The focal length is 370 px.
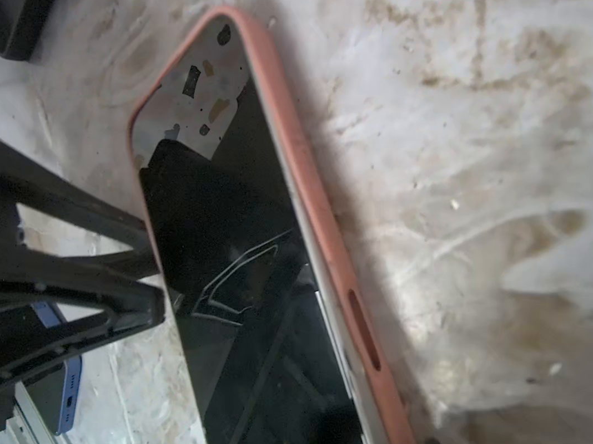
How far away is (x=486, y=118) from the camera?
79 millimetres

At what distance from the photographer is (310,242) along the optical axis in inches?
3.84

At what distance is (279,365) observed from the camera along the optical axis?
0.350 feet

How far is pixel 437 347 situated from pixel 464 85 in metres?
0.059

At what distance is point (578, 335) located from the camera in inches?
2.69

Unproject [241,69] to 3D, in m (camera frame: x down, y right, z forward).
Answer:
(-0.040, -0.014, 0.112)

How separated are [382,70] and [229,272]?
0.232ft

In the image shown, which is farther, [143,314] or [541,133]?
[143,314]

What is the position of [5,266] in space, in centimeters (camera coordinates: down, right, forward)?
(1.2, -7.7, 11.4)

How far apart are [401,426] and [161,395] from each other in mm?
129

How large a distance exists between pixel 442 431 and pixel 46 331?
12.8 cm

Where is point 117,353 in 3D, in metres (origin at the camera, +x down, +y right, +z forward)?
(0.064, -0.089, 0.205)

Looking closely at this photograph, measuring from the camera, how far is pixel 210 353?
5.10 inches

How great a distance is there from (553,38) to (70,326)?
15.5cm

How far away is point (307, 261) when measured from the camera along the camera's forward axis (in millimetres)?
98

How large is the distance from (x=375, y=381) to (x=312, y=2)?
9.8cm

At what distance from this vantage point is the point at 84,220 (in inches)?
5.90

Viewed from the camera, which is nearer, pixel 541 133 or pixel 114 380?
pixel 541 133

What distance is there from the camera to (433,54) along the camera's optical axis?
0.282 ft

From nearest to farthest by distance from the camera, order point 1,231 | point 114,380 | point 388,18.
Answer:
1. point 388,18
2. point 1,231
3. point 114,380

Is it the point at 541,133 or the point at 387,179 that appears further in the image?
the point at 387,179

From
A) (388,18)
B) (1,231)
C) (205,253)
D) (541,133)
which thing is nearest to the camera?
(541,133)

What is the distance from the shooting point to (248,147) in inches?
4.39
